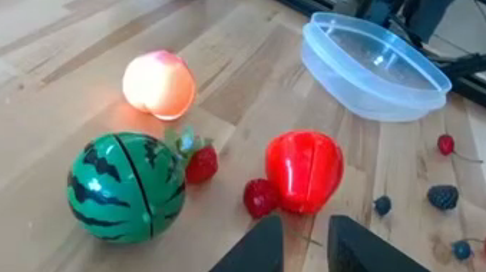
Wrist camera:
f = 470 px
Operator: If a grasp were aimed at the exact centre of this view, on which side of the gripper would the striped green ball seen at (126, 178) be, left or right?
Robot: Left.
Operator: Is the strawberry seen at (260, 195)'s center x pixel coordinate less than the glowing peach-coloured ball seen at (158, 82)'s?
Robot: No.
Operator: Starting at the middle of the photo, does the path to the striped green ball seen at (126, 178) head away from or towards the right border?
Robot: Away from.
Operator: Which way, left or right, should the view swing so the shot moves off the strawberry seen at (260, 195) and onto the glowing peach-coloured ball seen at (158, 82)?
Robot: Left.
Operator: If a point cloud filter discards everything beyond a cutoff distance, which of the glowing peach-coloured ball seen at (158, 82) or the striped green ball seen at (126, 178) could survive while the other is cut?
Robot: The striped green ball.
Operator: If an ultrasonic sensor beside the lens pinged both, which echo would return last: the striped green ball seen at (126, 178) or the glowing peach-coloured ball seen at (158, 82)?
Robot: The glowing peach-coloured ball.
